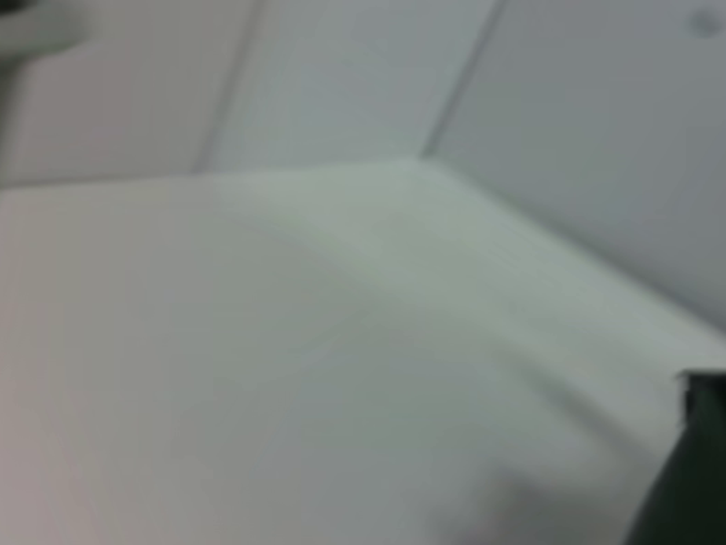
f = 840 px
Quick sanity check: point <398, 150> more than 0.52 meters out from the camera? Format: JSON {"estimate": true}
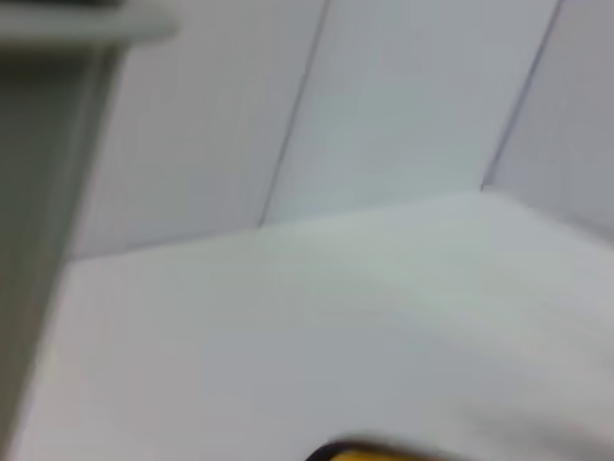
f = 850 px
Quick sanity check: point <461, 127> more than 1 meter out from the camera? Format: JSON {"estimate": false}
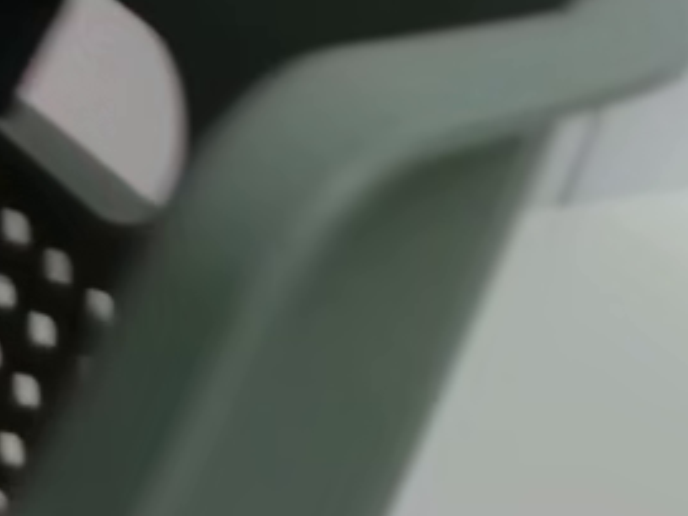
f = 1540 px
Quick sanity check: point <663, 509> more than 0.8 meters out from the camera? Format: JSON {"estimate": false}
